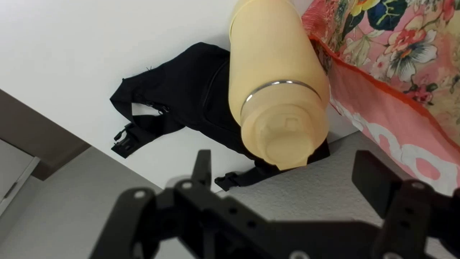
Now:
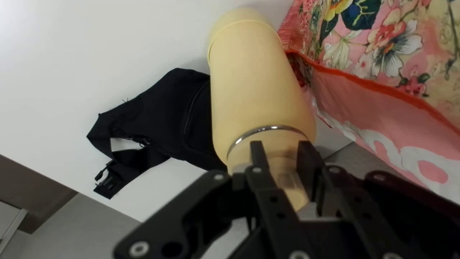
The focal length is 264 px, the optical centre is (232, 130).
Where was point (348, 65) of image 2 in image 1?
[366, 62]
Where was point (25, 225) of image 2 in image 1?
[37, 172]
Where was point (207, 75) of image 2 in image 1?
[229, 53]
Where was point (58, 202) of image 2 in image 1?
[69, 154]
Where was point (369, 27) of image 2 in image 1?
[392, 29]
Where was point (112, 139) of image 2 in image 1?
[133, 104]
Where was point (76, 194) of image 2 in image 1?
[90, 147]
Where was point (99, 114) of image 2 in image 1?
[123, 79]
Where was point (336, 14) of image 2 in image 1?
[362, 11]
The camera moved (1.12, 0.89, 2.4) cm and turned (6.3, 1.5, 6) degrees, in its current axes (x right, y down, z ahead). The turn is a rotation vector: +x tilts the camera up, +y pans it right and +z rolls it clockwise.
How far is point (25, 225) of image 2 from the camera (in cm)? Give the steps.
In image 1: (37, 172)
Lens distortion: small
Corrected for the turn = (37, 172) rotated by (-6.3, -1.5, -6) degrees = (28, 225)
Disparity in x = 28 - 25 = 3 px, too small to triangulate
Depth by eye ≈ 181.8 cm
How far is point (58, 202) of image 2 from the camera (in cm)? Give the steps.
In image 1: (69, 154)
Lens distortion: small
Corrected for the turn = (69, 154) rotated by (-6.3, -1.5, -6) degrees = (61, 202)
Disparity in x = 61 - 58 = 3 px, too small to triangulate
Depth by eye ≈ 181.2 cm
